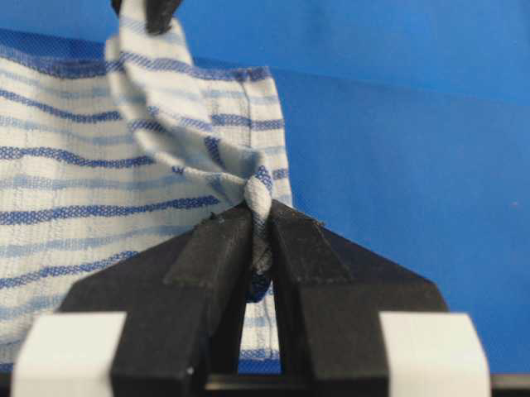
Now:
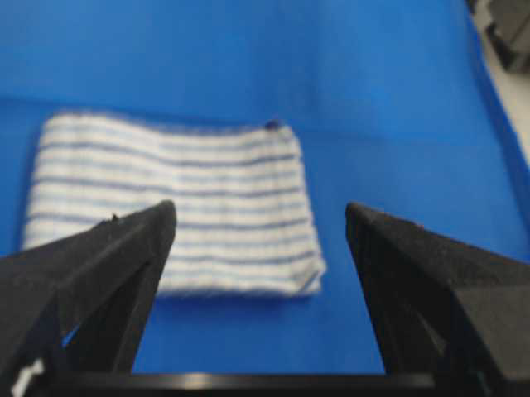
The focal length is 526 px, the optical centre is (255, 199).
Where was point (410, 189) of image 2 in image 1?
[447, 177]
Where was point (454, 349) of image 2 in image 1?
on the gripper
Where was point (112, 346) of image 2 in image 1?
on the gripper
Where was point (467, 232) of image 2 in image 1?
[525, 245]
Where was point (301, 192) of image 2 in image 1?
[286, 183]
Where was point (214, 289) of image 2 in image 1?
hidden
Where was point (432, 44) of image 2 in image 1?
out of view
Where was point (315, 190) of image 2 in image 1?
[307, 176]
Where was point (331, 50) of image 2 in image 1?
out of view
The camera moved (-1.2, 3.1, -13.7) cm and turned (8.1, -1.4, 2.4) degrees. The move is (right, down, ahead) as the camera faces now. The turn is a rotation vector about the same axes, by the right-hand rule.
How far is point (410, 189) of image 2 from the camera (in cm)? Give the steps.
In image 1: (447, 177)
Lens distortion: small
Without the rotation = (447, 177) rotated by (-8.1, 1.4, -2.4) degrees = (463, 243)
Disparity in y = 243 - 189 = 54 px
Pixels from centre = 243 - 199 = 44 px
Depth = (focal length × move down - pixels from centre × move ahead) / disparity = (526 × 3.1 - 44 × (-13.7)) / 54 = (1630.6 - (-602.8)) / 54 = 2233.4 / 54 = 41.4 cm
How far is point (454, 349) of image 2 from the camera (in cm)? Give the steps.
In image 1: it moves with the camera, so can't triangulate
Estimated depth ≈ 9.0 cm
